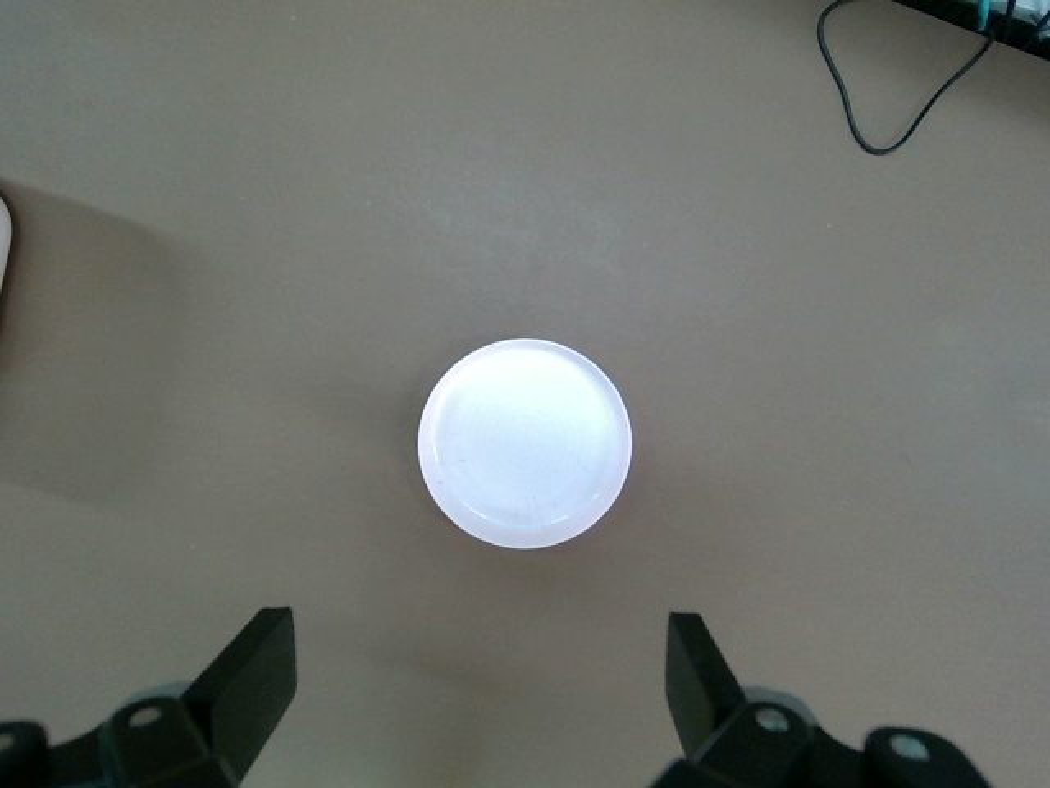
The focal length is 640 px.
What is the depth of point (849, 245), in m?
0.545
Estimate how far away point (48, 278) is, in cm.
54.9
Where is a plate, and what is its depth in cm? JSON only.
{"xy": [522, 426], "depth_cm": 56.1}
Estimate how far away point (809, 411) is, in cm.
56.2
